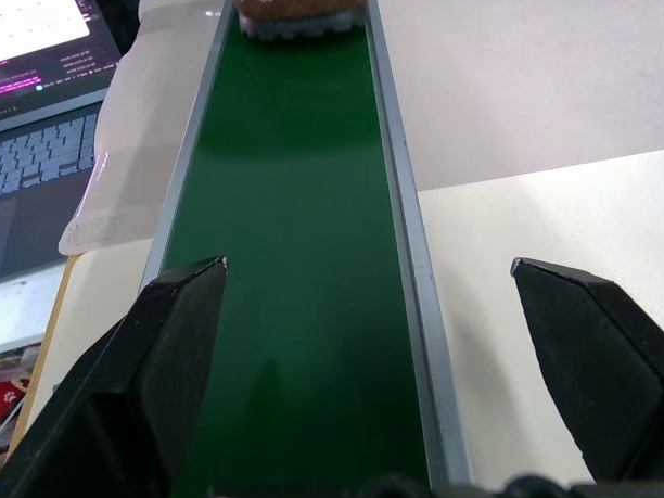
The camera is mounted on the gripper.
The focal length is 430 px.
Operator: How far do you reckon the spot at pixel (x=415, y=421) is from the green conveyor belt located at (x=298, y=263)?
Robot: 55 mm
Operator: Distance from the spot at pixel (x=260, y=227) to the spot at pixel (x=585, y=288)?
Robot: 93 mm
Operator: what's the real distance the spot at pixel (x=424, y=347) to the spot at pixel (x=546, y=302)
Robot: 35 mm
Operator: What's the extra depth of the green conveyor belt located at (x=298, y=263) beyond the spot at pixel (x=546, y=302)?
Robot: 40 mm
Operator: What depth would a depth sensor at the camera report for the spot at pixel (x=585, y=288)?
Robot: 77 mm
